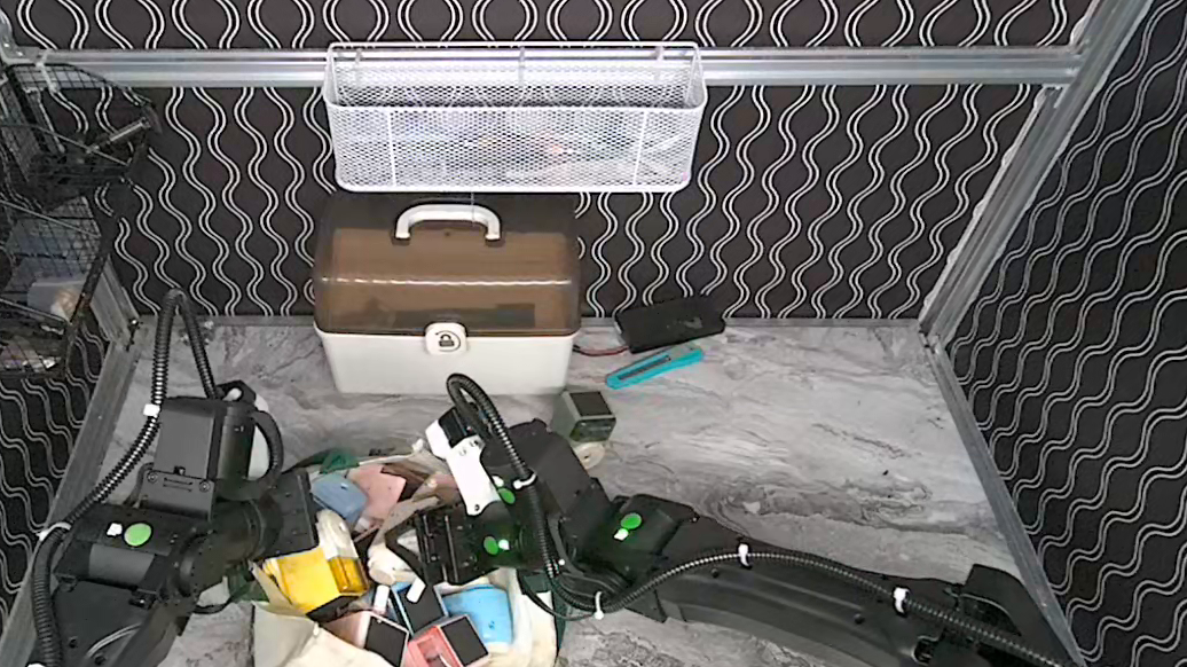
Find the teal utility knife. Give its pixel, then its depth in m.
(666, 363), 1.166 m
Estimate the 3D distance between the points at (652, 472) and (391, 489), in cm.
34.4
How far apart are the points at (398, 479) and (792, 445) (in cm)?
52.2
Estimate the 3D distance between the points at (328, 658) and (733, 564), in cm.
35.2
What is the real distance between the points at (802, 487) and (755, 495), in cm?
6.1
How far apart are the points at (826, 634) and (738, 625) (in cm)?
6.3
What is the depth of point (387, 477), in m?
0.92
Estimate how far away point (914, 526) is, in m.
1.03
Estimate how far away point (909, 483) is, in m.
1.06
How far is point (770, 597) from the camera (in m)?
0.53
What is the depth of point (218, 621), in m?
0.94
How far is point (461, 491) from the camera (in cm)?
72.8
